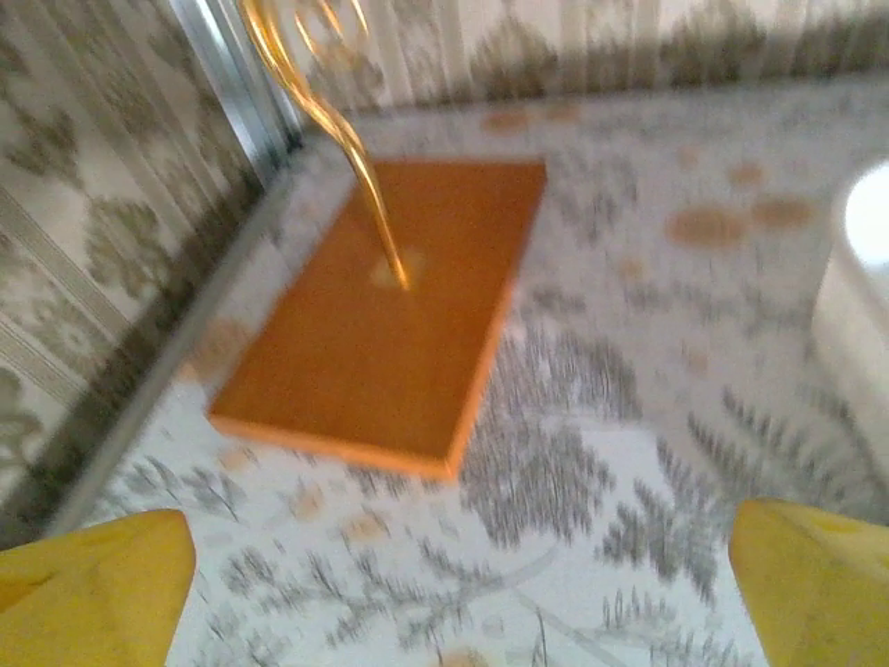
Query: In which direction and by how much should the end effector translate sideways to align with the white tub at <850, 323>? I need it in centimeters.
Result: Roughly 14.2 cm to the right for the white tub at <850, 323>.
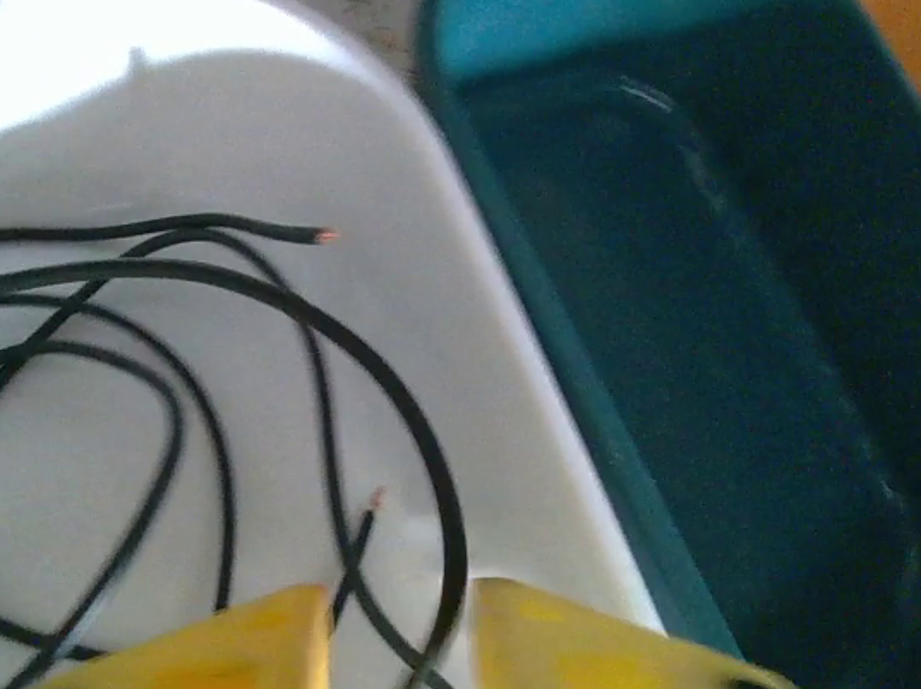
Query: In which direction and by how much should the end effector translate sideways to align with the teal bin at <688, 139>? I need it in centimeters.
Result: Roughly 10.7 cm to the right for the teal bin at <688, 139>.
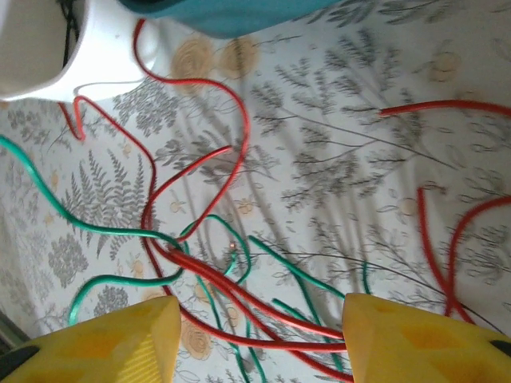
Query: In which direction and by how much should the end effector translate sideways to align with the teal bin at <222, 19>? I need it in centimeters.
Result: Roughly 1.9 cm to the left for the teal bin at <222, 19>.
